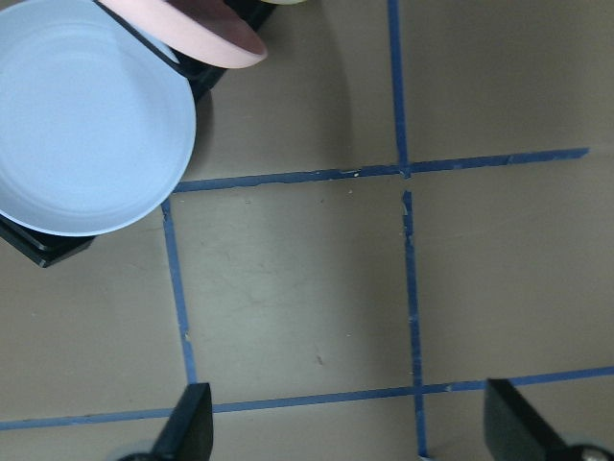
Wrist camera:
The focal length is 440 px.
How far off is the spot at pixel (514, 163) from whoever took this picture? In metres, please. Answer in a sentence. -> The estimated depth of the spot at pixel (514, 163) from the camera is 0.444 metres.
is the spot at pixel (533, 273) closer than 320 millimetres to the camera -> No.
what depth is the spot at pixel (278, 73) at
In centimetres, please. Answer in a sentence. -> In this image, the depth of the spot at pixel (278, 73) is roughly 42.4 centimetres.
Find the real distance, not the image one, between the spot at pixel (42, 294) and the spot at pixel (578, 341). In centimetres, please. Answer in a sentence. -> The 3D distance between the spot at pixel (42, 294) and the spot at pixel (578, 341) comes to 56.9 centimetres.
